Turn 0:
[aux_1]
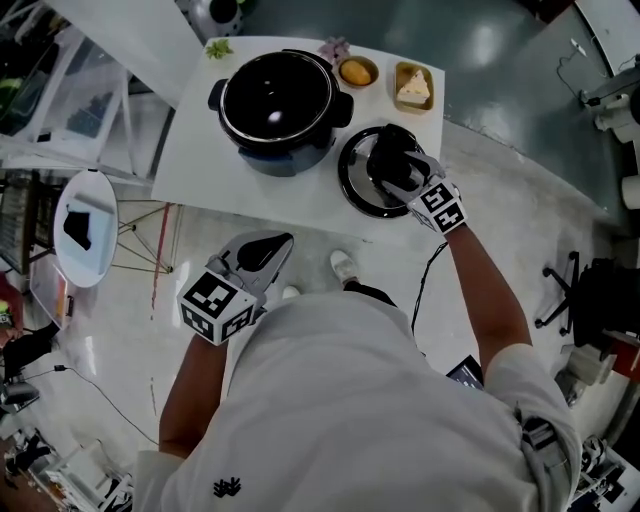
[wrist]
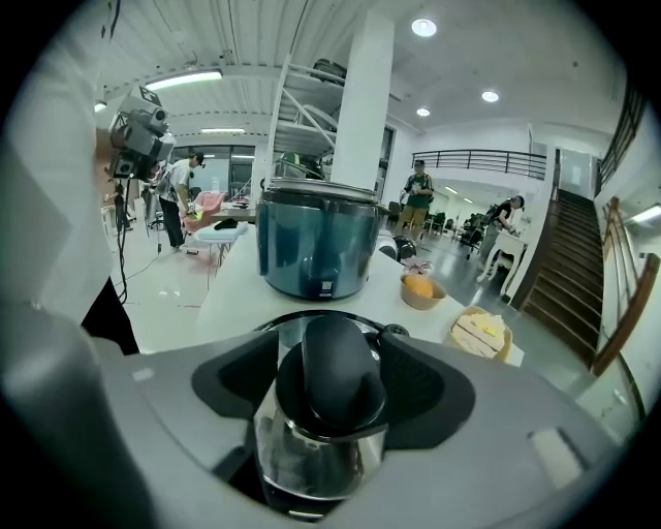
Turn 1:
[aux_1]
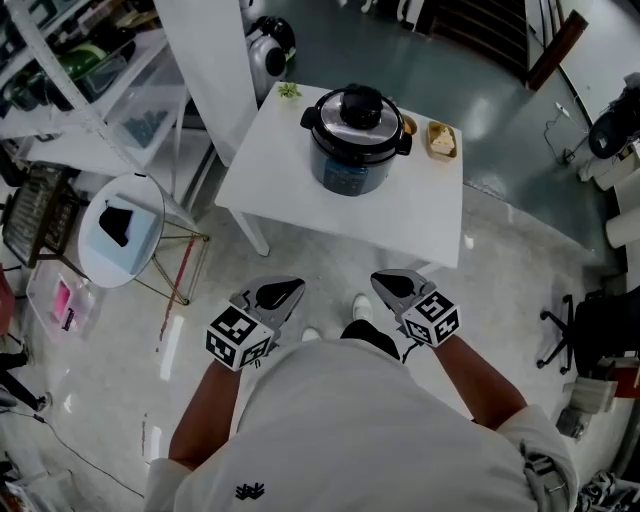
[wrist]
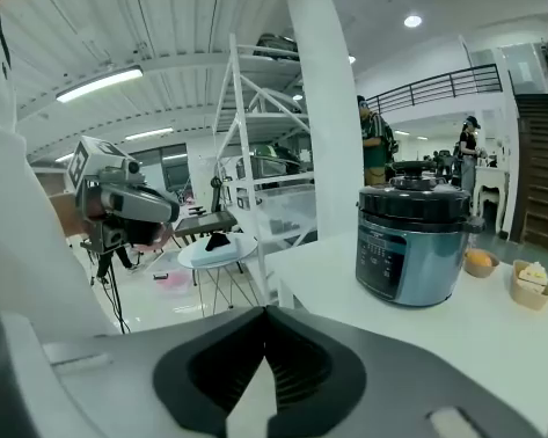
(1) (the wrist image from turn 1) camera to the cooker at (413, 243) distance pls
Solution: ~25.6 cm
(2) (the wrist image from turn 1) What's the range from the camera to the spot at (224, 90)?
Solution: ~129.3 cm
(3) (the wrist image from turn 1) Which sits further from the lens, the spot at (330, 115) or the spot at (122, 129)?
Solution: the spot at (122, 129)
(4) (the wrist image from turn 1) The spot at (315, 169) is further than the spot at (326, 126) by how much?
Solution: ~18.8 cm
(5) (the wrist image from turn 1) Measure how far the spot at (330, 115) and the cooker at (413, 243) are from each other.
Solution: ~94.6 cm
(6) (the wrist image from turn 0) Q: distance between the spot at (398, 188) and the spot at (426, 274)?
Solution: ~686.3 cm
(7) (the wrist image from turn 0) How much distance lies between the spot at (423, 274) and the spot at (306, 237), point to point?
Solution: ~32.2 cm
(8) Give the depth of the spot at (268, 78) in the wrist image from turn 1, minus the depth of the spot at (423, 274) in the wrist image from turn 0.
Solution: 86.8 cm
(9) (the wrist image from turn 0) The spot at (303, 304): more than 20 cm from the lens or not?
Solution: yes
